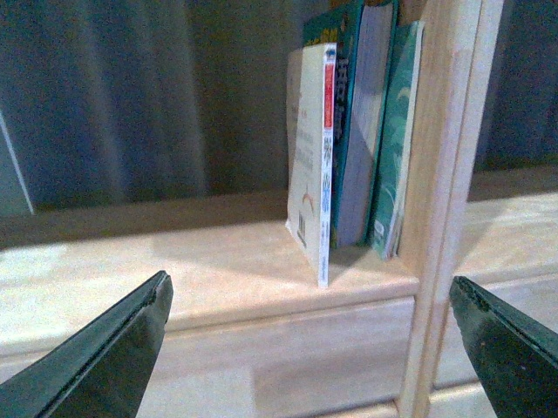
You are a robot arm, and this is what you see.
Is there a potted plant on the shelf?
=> No, there's no potted plant on the shelf.
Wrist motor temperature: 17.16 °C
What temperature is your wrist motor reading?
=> 17.16 °C
depth check: pixel x=317, y=210 vs pixel x=348, y=231, which is farther
=> Pixel x=348, y=231.
From the camera, how far is pixel x=551, y=259?
=> About 0.36 metres.
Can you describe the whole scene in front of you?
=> I'm facing a pale wooden shelf with a few books standing upright against a vertical divider. The rest of the shelf to their left looks empty, with a dark backdrop behind it. The dark tips of my gripper show at the lower left and right.
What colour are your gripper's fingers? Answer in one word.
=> Black
